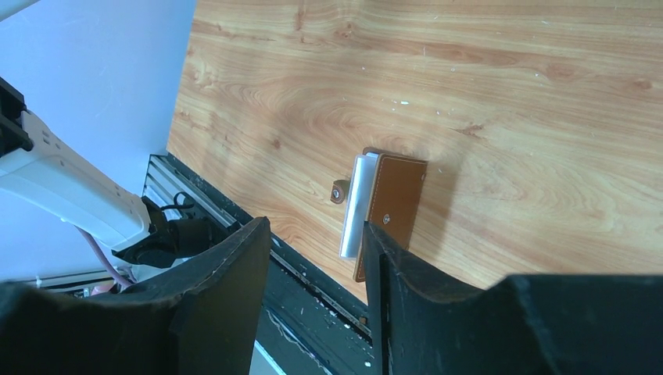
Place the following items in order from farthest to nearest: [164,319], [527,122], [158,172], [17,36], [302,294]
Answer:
[158,172] > [17,36] > [302,294] > [527,122] > [164,319]

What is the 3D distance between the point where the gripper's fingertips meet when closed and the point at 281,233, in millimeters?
313

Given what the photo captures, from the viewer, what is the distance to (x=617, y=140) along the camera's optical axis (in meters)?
0.227

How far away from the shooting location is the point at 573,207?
0.792 ft

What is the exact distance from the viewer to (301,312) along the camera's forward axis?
1.389ft

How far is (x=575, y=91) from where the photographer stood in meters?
0.243

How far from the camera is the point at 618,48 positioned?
0.229 meters

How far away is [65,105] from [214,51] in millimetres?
301

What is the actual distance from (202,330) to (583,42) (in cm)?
30.3

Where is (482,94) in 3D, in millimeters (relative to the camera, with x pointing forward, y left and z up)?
(287, -132, 78)

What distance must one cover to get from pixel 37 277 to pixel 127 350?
2.892ft

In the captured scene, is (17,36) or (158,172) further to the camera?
(158,172)

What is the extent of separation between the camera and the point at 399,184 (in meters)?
0.303

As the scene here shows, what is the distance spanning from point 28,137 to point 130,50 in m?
0.443

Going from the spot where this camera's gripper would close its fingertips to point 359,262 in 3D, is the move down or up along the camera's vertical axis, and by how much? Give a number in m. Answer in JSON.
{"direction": "down", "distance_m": 0.055}

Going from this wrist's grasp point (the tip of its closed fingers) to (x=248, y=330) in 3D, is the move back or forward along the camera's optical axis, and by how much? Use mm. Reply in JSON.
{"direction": "back", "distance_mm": 40}

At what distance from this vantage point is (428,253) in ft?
1.032

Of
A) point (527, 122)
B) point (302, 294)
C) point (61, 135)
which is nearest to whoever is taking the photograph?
point (527, 122)

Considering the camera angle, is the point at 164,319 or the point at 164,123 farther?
the point at 164,123

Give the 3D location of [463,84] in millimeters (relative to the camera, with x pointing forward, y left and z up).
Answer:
(298, -120, 90)

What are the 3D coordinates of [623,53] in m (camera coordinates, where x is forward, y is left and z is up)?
(0.226, -0.201, 0.090)

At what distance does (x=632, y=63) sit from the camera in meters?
0.223

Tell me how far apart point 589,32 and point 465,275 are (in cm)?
20.7

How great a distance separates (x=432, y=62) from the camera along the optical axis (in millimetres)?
318

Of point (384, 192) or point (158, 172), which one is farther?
point (158, 172)

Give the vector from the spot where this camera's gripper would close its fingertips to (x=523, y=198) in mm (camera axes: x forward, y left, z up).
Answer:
(114, -160, 8)

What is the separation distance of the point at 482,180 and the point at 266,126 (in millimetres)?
306
